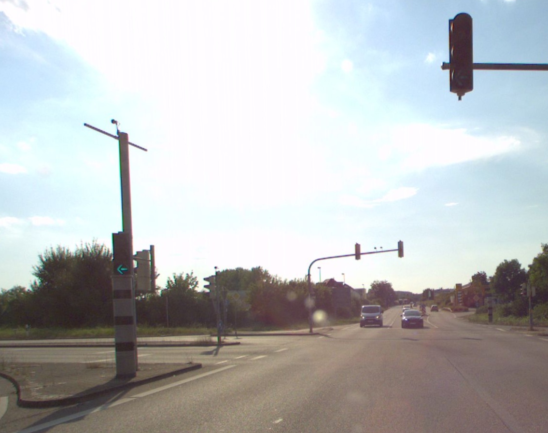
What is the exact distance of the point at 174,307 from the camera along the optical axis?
4930 centimetres

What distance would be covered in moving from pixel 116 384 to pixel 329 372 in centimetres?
464

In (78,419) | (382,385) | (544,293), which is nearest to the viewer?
(78,419)

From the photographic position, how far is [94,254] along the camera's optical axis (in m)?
56.0

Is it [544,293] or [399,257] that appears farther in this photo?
[544,293]

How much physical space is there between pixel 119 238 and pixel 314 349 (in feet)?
29.7

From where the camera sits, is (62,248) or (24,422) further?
(62,248)

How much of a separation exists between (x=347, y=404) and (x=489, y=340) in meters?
15.8

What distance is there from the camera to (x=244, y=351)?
19.6 meters

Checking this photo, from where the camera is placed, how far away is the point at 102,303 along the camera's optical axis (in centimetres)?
5118

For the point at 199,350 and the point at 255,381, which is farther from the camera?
the point at 199,350

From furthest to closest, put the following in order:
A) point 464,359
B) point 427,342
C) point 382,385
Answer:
point 427,342, point 464,359, point 382,385

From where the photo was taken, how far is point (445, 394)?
7650 mm

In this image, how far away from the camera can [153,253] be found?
49.1ft

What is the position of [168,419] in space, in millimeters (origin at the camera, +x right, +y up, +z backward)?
(-1503, -2943, -7065)

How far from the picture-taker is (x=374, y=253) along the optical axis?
33.2 metres

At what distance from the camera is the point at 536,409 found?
19.3ft

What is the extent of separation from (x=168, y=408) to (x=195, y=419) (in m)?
1.41

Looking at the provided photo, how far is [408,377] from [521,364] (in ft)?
12.7

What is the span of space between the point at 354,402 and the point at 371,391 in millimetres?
1159

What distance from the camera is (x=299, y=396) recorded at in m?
8.38

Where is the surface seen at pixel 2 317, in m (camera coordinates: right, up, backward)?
(-31.87, -12.86, -66.32)

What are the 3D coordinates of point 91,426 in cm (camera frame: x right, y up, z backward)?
(-249, -293, -700)
